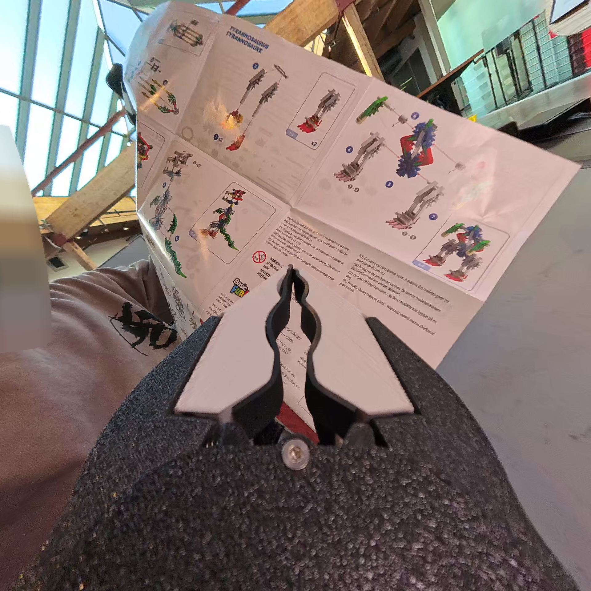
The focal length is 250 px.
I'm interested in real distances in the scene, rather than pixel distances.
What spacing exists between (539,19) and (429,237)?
570.5 centimetres

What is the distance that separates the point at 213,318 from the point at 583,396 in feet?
0.664

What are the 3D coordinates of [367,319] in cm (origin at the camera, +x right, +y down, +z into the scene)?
(2.8, 0.9, 9.6)

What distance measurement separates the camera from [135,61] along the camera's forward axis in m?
0.334

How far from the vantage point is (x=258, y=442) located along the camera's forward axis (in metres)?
0.209

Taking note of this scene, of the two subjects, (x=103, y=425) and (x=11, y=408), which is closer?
(x=11, y=408)

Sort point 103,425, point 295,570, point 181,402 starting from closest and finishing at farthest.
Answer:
point 295,570, point 181,402, point 103,425

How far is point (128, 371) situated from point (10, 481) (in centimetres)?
14.5

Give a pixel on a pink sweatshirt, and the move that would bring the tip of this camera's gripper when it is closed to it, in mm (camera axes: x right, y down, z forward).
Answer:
(80, 351), offset (-280, 88, 170)

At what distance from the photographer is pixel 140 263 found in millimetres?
535

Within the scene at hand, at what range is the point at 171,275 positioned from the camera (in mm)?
274

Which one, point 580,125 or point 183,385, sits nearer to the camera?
point 183,385

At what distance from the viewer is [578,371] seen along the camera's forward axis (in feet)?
0.487

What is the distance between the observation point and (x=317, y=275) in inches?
9.00

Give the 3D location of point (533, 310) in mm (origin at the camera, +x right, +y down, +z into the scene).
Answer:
(189, 12, 197)

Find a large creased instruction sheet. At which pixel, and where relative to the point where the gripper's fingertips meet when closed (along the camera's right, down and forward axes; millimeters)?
(335, 179), offset (36, -89, 69)

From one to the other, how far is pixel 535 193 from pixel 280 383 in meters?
0.212

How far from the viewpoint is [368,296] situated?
0.683ft

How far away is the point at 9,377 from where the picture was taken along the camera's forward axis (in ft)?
0.834
